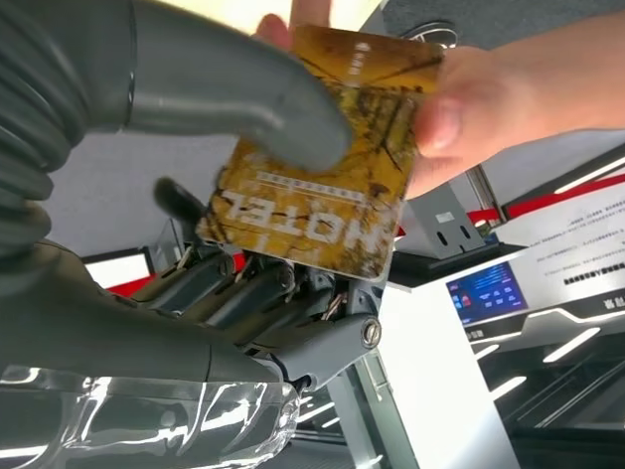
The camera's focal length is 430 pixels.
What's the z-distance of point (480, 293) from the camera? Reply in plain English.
Maybe 19.6 feet.
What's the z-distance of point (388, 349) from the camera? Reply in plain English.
Maybe 10.5 feet.
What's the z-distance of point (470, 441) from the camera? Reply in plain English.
Maybe 10.7 feet.
